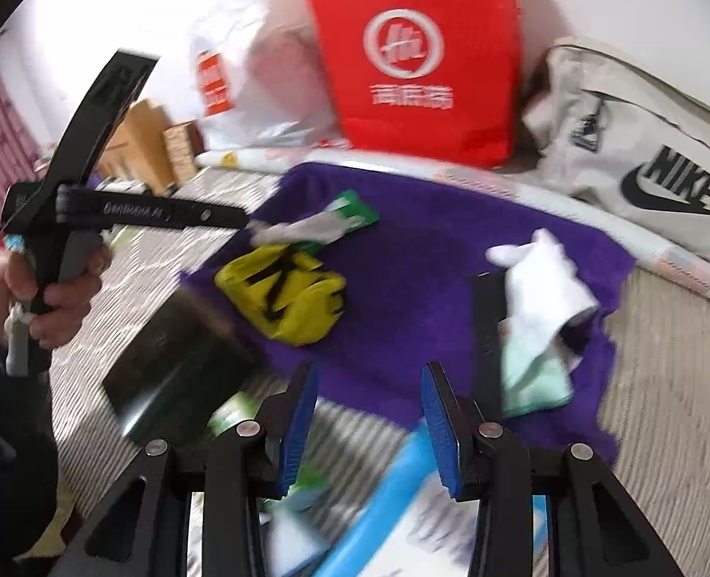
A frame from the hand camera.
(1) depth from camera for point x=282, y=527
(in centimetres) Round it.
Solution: 14 centimetres.
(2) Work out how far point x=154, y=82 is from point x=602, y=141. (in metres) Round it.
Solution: 1.03 metres.
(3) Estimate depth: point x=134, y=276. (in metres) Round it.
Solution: 0.37 metres.
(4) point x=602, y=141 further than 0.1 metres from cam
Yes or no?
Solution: Yes.
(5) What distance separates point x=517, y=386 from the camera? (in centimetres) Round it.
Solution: 17 centimetres.
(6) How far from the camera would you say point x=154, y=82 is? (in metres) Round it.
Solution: 0.63 metres.
